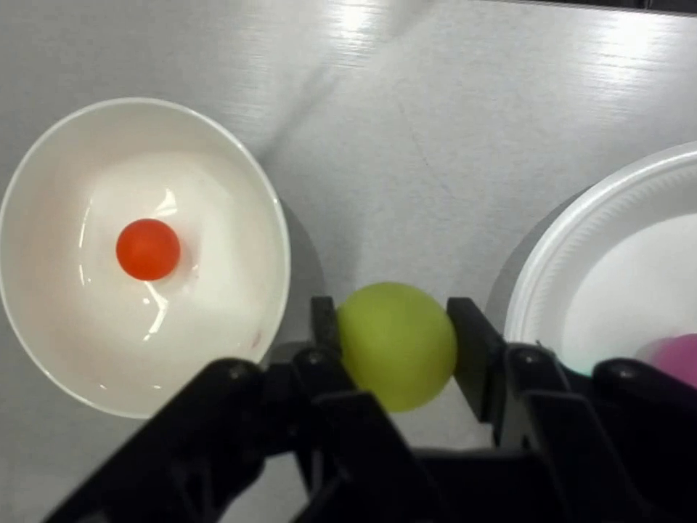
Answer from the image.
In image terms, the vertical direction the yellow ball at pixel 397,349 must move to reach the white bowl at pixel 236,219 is up.
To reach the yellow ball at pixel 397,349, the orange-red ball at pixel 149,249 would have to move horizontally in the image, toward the right.
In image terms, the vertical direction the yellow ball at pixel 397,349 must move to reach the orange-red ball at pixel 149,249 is up.
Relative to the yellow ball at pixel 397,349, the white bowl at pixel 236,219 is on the left in the image.
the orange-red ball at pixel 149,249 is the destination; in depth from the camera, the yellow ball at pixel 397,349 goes farther
